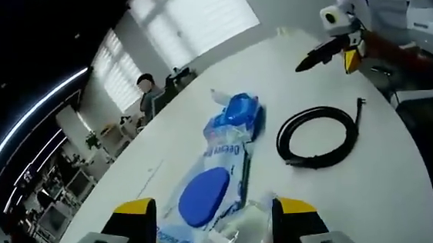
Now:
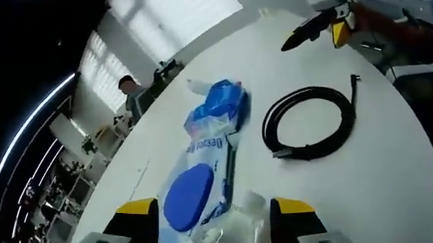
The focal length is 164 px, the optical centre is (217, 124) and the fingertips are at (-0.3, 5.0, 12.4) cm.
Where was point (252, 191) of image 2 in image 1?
[271, 191]
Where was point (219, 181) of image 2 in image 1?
[235, 184]
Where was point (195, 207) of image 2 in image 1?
[211, 205]
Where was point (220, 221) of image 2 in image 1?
[238, 215]
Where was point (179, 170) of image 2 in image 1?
[196, 171]
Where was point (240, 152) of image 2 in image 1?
[255, 159]
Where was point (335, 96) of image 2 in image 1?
[342, 116]
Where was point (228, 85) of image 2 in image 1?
[246, 98]
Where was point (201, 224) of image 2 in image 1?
[218, 219]
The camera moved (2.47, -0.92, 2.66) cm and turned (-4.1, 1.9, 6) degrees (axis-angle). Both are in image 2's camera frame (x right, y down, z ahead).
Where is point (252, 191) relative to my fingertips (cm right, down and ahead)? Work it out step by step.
Same point in image 1: (271, 191)
Lens distortion: too large to triangulate
Depth by eye ≈ 18.4 cm
Right of the camera ≈ 4.3 cm
Down from the camera ≈ 8.2 cm
Offset = (right, down, depth) − fingertips = (4.3, 8.2, 18.4) − (-0.3, 5.0, 12.4) = (4.6, 3.2, 6.0) cm
Is that point where the fingertips would close? no
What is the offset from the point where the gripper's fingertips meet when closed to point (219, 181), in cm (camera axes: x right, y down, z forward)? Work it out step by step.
Same point in image 1: (235, 184)
Lens distortion: too large to triangulate
Depth by eye ≈ 21.3 cm
Right of the camera ≈ 0.3 cm
Down from the camera ≈ 7.8 cm
Offset = (right, down, depth) − fingertips = (0.3, 7.8, 21.3) − (-0.3, 5.0, 12.4) = (0.6, 2.8, 8.9) cm
Is that point where the fingertips would close? no
